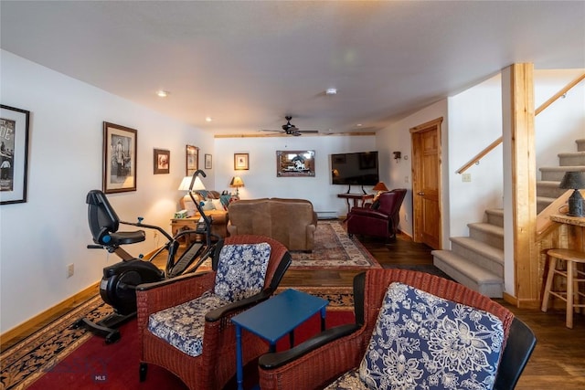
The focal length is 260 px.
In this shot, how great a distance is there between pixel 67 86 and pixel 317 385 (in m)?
3.54

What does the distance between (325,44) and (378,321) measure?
81.5 inches

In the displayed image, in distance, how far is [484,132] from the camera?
3676 millimetres

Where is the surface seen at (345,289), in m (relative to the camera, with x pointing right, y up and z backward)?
(0.61, -1.09, -2.97)

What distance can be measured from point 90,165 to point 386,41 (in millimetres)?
3369

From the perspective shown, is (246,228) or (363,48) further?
(246,228)

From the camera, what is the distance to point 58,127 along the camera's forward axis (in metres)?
2.60

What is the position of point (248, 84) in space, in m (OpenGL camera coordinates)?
(-0.53, 1.32, -3.07)

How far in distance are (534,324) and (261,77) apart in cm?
348

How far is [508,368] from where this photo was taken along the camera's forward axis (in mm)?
902

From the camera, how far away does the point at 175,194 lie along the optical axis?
4.97 m

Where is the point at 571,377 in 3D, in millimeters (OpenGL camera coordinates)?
(1790, -1172, -1654)

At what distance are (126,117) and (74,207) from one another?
1494 mm

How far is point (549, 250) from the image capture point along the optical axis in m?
2.37

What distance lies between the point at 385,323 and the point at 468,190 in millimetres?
3405

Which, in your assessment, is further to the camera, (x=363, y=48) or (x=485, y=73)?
(x=485, y=73)

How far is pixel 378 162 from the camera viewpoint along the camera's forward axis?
665 centimetres

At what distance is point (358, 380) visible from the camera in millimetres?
1113

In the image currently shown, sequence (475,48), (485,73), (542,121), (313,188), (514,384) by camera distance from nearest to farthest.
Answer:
(514,384) < (475,48) < (485,73) < (542,121) < (313,188)

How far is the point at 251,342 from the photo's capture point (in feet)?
5.38

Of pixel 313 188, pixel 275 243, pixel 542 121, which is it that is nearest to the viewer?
pixel 275 243

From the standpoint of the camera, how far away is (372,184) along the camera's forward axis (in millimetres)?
6570

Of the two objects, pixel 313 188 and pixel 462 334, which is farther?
pixel 313 188
